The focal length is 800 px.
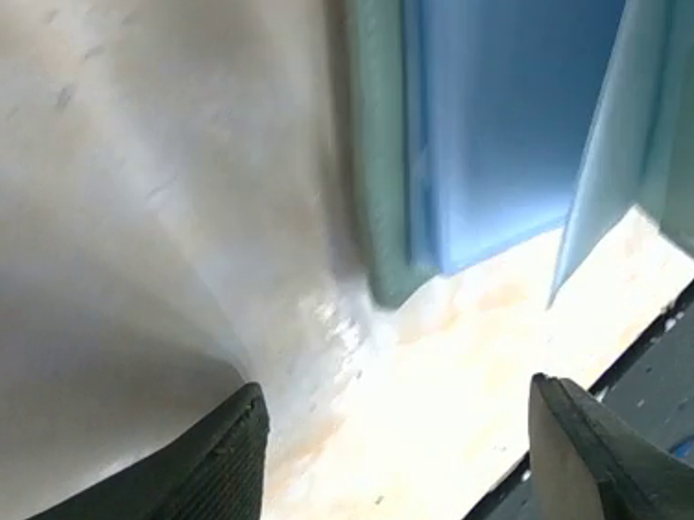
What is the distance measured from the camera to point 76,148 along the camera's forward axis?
11.7 centimetres

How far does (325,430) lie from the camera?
0.168m

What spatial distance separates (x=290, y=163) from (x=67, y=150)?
3.8cm

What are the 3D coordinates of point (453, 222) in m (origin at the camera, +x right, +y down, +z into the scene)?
(0.021, -0.007, 0.153)

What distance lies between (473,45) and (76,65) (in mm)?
64

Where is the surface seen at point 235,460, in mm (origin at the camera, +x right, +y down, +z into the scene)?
(-16, 28, 113)

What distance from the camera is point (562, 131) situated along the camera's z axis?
6.45 inches

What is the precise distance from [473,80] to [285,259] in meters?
0.046

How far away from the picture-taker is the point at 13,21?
0.107m

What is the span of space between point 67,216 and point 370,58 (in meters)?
0.055

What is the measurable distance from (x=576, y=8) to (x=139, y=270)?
9.4 cm

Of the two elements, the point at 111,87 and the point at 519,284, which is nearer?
the point at 111,87

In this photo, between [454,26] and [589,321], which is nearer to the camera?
[454,26]

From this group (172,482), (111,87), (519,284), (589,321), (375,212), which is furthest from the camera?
(589,321)

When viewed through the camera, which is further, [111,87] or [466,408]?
[466,408]

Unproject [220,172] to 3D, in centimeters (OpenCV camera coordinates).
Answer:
(-2.0, -1.4, 13.2)

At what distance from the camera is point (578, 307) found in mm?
211

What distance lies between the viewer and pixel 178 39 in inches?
4.74

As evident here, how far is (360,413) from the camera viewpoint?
173mm

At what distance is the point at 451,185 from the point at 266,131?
0.036m

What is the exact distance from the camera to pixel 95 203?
0.121 metres

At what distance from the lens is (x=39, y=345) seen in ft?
0.407

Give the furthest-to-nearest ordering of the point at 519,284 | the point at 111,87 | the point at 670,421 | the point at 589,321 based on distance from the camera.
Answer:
the point at 670,421 > the point at 589,321 > the point at 519,284 > the point at 111,87
